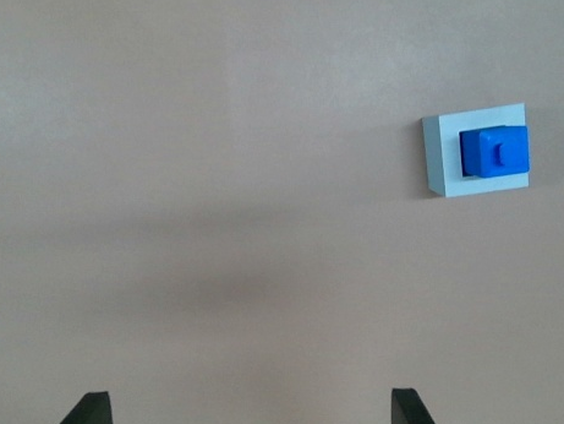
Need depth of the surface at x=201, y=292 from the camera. approx. 642 millimetres
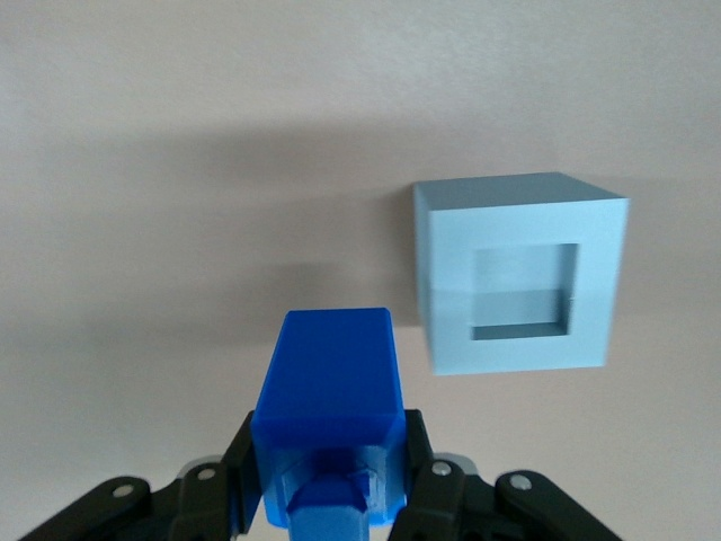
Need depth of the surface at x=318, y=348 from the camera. approx. 157 millimetres
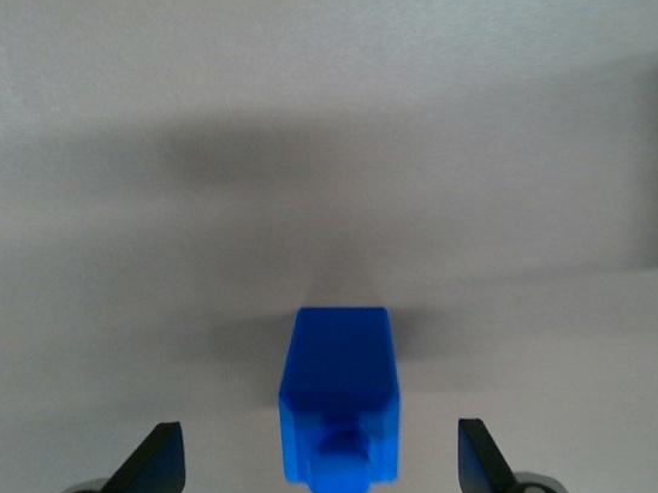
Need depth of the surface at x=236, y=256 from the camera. approx. 229 millimetres
